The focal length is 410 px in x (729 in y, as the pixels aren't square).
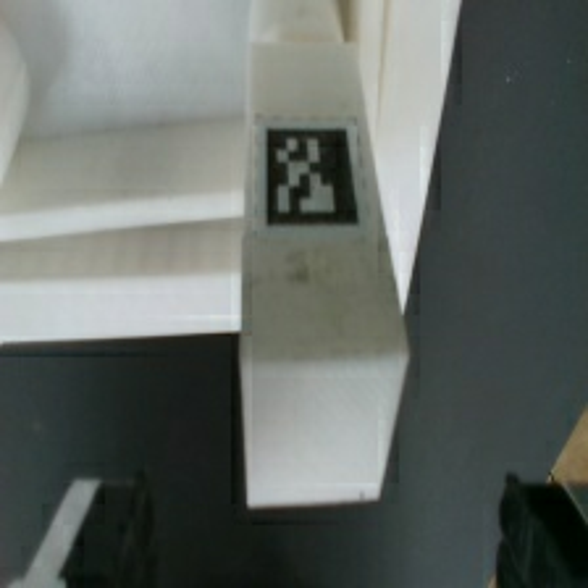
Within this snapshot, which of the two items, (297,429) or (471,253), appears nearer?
(297,429)

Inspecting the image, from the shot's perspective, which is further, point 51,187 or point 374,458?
point 51,187

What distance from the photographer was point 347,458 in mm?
92

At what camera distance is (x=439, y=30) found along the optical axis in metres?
0.130

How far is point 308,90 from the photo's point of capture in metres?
0.116

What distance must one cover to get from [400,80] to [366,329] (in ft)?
0.237

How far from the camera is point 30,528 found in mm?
305

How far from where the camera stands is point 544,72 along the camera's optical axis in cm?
17.1

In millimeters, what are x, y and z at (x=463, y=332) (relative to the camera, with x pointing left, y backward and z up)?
(-94, -236, -14)

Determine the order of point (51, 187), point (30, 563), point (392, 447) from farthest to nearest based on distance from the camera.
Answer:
point (30, 563)
point (392, 447)
point (51, 187)

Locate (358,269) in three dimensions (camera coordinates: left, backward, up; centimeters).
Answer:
(-1.3, -8.9, 0.2)

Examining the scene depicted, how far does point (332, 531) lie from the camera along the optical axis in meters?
0.331

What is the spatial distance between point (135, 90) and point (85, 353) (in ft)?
0.350

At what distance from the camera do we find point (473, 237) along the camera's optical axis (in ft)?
0.678

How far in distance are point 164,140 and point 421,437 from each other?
19.9 centimetres

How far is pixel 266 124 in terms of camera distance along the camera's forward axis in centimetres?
10.8

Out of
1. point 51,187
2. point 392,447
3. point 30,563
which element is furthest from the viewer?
point 30,563

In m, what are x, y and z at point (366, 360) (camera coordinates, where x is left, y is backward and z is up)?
(-0.013, -0.080, -0.008)

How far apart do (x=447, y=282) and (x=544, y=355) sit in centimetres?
7.8

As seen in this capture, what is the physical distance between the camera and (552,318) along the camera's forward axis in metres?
0.235

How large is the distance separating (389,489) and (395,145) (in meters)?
0.199

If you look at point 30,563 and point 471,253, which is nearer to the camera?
point 471,253

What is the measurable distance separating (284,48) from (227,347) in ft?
0.424
